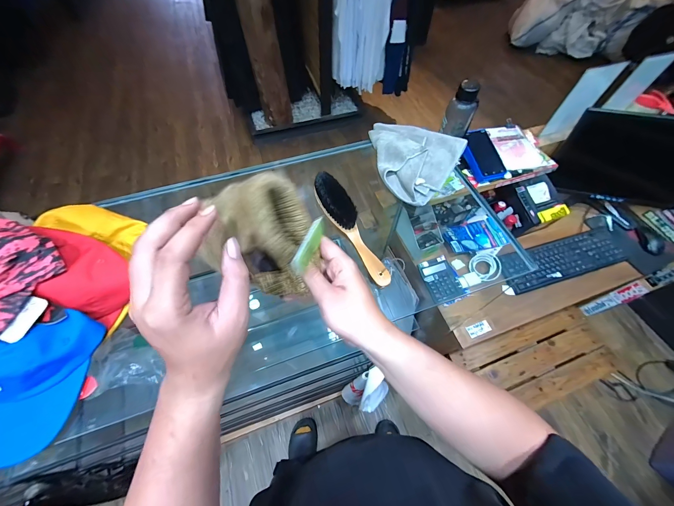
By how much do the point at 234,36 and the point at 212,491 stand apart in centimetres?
275.7

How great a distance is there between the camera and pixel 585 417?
150.1 cm

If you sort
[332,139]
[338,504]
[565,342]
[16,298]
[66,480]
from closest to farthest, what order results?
[338,504]
[16,298]
[66,480]
[565,342]
[332,139]

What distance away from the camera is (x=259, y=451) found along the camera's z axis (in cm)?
138.2

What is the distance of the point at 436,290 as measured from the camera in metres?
0.899

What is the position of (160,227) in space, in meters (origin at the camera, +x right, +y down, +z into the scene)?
(-0.140, -0.020, 0.226)

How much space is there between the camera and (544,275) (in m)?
0.935

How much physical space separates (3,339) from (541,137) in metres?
1.362

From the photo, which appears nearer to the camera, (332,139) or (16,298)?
(16,298)

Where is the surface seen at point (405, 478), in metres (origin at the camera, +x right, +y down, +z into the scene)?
(0.079, 0.259, 0.328)

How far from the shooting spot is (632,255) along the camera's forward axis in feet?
3.455

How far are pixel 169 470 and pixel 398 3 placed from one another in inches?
103.08

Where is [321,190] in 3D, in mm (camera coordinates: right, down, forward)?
(-29, -113, 516)

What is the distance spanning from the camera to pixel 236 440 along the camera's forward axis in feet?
4.586

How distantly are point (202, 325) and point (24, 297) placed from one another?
0.312m

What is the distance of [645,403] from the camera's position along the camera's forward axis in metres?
1.530

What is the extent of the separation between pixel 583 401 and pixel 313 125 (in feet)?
9.089

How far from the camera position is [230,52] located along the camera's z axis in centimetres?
227.4

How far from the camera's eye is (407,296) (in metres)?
1.012

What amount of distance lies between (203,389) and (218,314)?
0.222 feet

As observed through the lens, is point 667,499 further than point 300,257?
Yes

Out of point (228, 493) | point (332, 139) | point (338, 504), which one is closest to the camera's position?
point (338, 504)

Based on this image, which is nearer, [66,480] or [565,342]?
[66,480]
